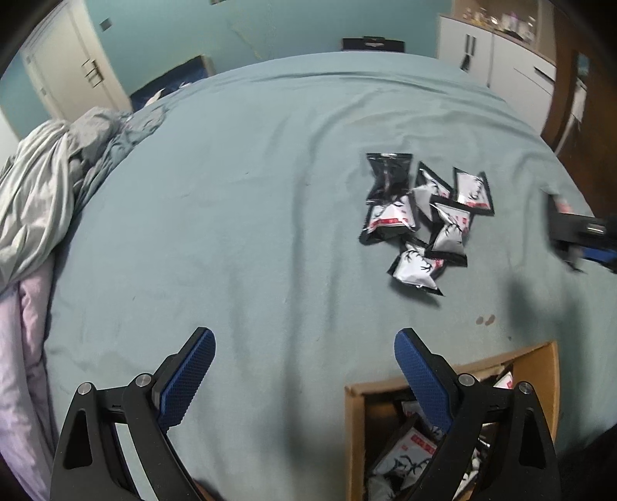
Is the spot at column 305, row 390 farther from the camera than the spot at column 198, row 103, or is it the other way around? The spot at column 198, row 103.
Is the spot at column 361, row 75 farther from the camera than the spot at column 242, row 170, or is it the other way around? The spot at column 361, row 75.
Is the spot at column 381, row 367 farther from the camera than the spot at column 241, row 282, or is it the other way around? The spot at column 241, row 282.
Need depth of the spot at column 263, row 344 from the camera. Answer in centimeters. 20.4cm.
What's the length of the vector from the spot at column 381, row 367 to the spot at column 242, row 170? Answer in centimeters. 30.2cm.
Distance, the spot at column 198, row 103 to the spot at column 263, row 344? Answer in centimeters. 65.9cm.
